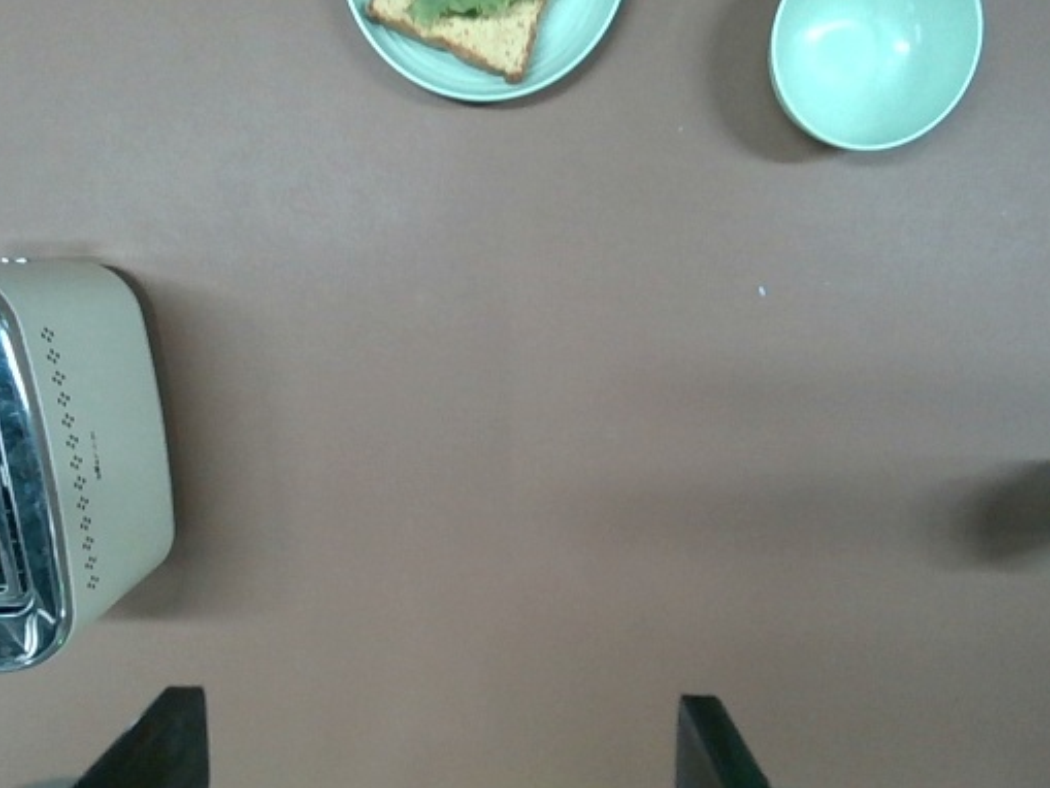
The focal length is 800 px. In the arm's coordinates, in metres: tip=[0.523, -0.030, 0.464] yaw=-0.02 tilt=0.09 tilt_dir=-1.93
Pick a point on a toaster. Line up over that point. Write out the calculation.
Toaster: pixel (7, 374)
Spot straight below the gripper: (497, 413)
Offset right in the image ≈ -0.273 m
Offset up in the image ≈ 0.052 m
Image right, in the arm's axes = (cos(yaw), sin(yaw)) = (cos(-0.02), sin(-0.02)) = (1.000, -0.020)
Image up, in the arm's axes = (-sin(yaw), cos(yaw)) = (0.020, 1.000)
Move = offset right × image right + offset up × image up = -0.273 × (1.000, -0.020) + 0.052 × (0.020, 1.000) = (-0.272, 0.057) m
Goal = tip + move = (0.523, -0.030) + (-0.272, 0.057) = (0.251, 0.027) m
Length of the move = √((-0.272)² + 0.057²) = 0.278 m
Lined up already (within 0.02 m)? 0.278 ≥ 0.02, so no
